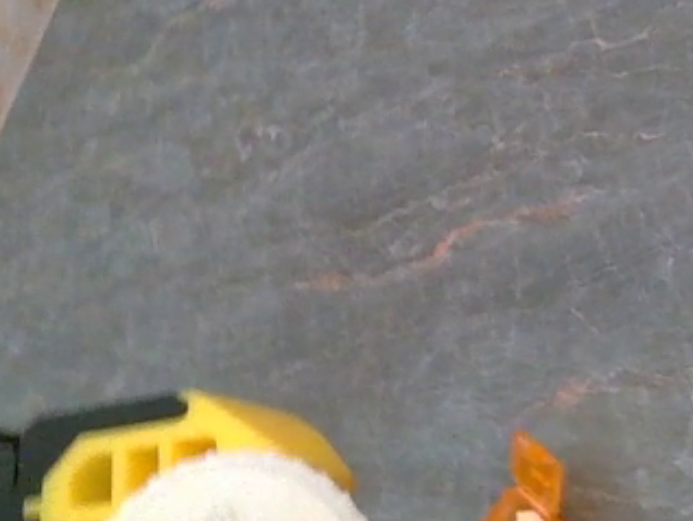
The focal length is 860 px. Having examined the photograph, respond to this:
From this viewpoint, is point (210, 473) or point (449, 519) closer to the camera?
point (210, 473)

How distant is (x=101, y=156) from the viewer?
668 mm

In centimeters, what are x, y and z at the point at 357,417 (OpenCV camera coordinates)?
(0.7, 8.5, 47.0)

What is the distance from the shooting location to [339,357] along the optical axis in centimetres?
48.9

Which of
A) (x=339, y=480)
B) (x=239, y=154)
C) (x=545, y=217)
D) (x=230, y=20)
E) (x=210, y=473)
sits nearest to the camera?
(x=210, y=473)

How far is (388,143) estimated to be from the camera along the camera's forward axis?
523 millimetres

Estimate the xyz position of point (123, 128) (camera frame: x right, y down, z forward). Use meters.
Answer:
(-0.165, -0.099, 0.665)

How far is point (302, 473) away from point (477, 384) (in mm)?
324

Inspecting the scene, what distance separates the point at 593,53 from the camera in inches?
18.34

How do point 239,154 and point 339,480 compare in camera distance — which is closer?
point 339,480

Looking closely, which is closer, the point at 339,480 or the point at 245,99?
the point at 339,480

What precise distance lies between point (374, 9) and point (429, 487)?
31.3 cm

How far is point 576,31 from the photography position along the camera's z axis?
1.567 feet

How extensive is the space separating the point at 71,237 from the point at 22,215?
0.065 meters

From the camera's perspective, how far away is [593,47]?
0.468 metres

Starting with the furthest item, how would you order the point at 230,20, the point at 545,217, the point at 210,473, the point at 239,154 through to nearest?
the point at 230,20, the point at 239,154, the point at 545,217, the point at 210,473

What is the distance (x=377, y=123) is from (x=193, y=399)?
36.8 cm

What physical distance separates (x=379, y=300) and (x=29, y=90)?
42.0 centimetres

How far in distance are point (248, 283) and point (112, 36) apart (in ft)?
0.944

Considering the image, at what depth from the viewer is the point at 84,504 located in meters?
0.188

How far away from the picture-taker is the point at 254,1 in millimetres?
637

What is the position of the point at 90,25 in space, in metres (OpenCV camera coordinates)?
(-0.210, -0.196, 0.739)

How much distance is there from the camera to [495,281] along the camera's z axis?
451mm
